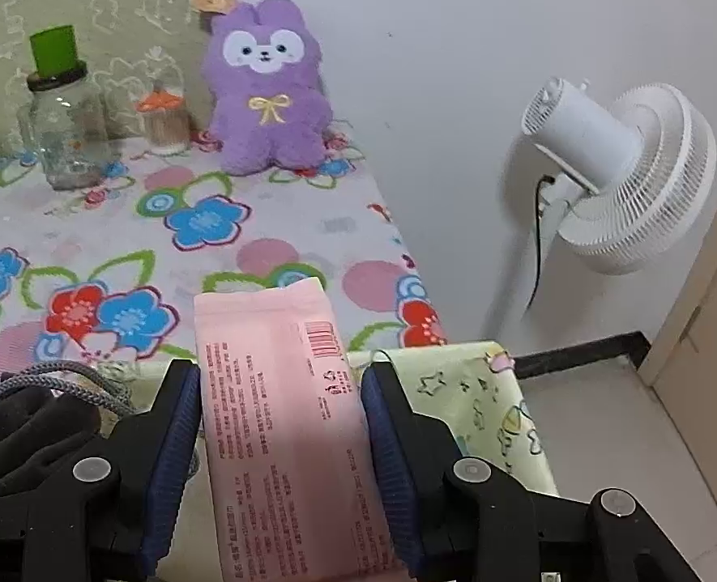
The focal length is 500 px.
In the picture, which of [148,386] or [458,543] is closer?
[458,543]

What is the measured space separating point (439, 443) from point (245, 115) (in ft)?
1.56

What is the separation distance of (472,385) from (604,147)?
0.48 meters

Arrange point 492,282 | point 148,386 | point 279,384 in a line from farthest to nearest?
1. point 492,282
2. point 148,386
3. point 279,384

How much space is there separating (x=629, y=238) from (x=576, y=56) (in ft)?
1.06

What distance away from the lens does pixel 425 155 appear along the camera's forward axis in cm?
73.7

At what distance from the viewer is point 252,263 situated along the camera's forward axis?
0.41m

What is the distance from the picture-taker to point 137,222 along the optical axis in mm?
453

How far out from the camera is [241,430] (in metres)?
0.11

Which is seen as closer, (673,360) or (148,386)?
(148,386)

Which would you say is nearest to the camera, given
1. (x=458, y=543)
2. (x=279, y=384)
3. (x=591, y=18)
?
(x=458, y=543)

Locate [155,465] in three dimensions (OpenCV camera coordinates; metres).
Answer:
(-0.034, 0.031, 0.078)

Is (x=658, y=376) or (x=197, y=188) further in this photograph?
(x=658, y=376)

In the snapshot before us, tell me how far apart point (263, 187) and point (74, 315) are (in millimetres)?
240

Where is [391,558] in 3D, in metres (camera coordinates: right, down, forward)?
(0.009, 0.055, 0.092)

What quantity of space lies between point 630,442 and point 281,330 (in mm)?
1266

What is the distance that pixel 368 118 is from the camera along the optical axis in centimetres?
67.9

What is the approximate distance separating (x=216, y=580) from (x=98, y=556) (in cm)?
16.0

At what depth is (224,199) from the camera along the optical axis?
48.7 cm

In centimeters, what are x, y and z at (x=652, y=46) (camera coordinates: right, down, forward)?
(53.1, -40.0, 68.3)

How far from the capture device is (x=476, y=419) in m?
0.23

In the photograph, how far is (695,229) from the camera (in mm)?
962

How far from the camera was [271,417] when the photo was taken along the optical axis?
0.360 feet
